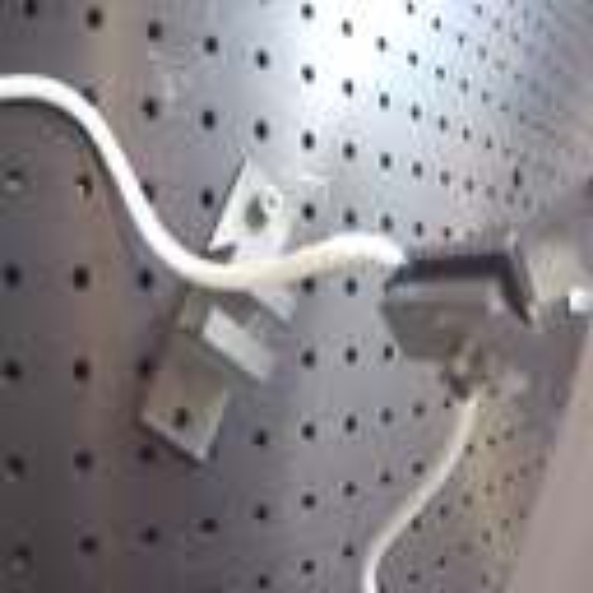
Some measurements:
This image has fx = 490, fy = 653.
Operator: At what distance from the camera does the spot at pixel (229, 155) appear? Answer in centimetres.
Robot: 18.8 cm from the camera.
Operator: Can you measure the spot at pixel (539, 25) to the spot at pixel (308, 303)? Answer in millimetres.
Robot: Approximately 303 mm.
